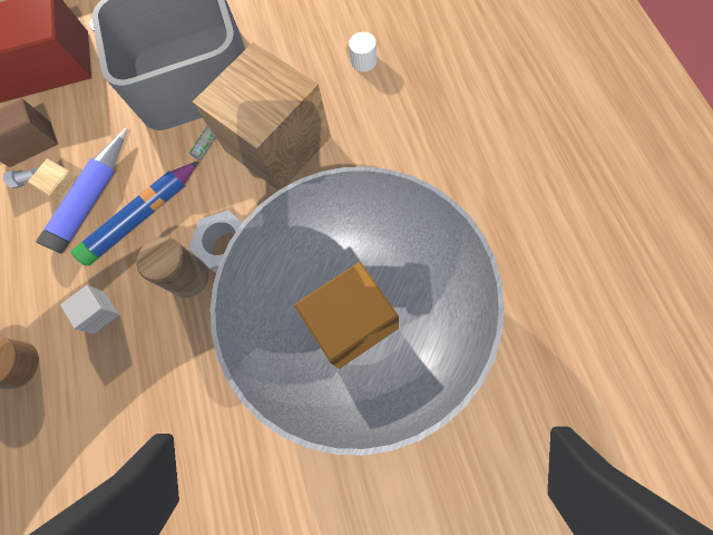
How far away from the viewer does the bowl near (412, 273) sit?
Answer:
About 311 mm.
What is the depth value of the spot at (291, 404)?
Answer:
Estimated at 271 mm.
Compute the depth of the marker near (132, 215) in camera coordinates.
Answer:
It's 334 mm away.
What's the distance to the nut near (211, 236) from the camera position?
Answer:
329 mm from the camera.
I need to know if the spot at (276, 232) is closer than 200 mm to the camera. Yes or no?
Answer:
no
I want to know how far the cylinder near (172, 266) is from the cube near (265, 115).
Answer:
Around 115 mm, point to point.
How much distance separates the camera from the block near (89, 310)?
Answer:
I'd estimate 306 mm.
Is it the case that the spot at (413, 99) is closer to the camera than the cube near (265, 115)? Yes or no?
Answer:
no
